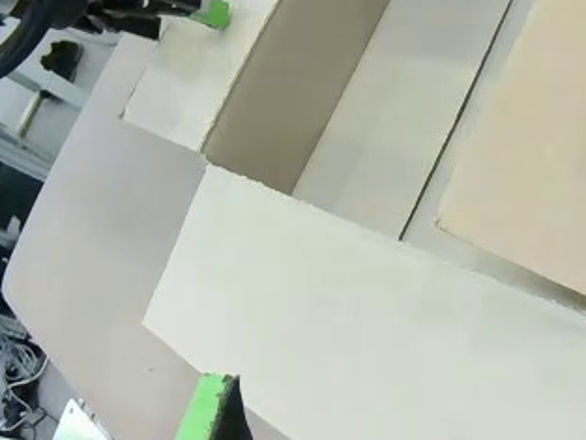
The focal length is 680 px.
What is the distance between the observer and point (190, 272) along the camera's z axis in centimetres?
47.9

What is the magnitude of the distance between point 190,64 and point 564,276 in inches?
14.14

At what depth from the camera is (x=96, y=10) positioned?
1.594 ft

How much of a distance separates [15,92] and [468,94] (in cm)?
287.9

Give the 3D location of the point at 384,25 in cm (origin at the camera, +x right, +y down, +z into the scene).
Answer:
(7.7, -16.9, 56.9)

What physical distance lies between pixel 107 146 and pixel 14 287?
0.230 meters

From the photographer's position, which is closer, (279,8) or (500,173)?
(500,173)

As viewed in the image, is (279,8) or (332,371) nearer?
(332,371)

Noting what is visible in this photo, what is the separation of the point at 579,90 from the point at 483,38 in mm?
213

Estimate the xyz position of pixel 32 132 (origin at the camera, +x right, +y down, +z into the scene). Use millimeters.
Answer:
(-1136, -365, 2783)

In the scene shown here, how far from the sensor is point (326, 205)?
540mm

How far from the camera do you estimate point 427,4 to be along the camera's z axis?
1.788 ft

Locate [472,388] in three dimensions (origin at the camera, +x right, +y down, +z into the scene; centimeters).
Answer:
(8.6, 8.3, 31.7)

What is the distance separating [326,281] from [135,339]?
0.315 m

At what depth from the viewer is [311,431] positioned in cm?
37.1

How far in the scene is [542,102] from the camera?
12.02 inches

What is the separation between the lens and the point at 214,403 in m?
0.142

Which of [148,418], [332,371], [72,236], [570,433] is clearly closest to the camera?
[570,433]

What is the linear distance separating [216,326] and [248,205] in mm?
84

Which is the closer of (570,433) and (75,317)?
(570,433)

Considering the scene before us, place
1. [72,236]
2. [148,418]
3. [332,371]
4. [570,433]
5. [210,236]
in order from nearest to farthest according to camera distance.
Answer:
[570,433]
[332,371]
[210,236]
[148,418]
[72,236]

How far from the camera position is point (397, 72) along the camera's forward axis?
0.541m

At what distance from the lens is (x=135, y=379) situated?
62.8 centimetres
